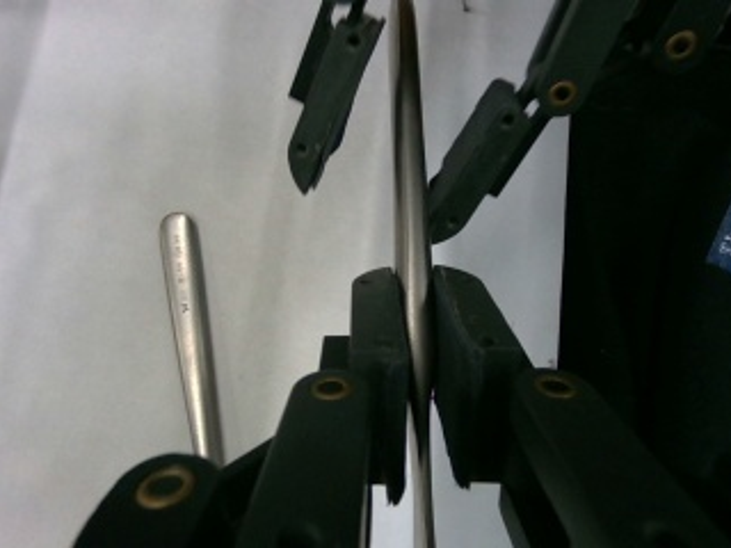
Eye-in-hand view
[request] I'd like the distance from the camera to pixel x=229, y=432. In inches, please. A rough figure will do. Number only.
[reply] 7
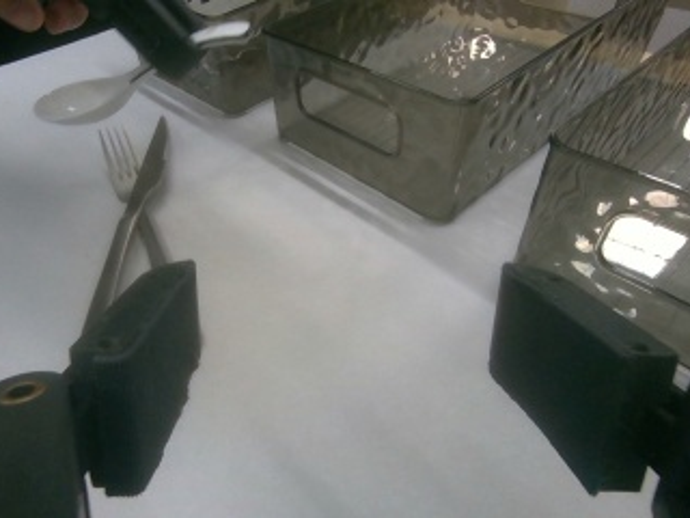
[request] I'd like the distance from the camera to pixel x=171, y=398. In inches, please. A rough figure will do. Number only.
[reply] 3
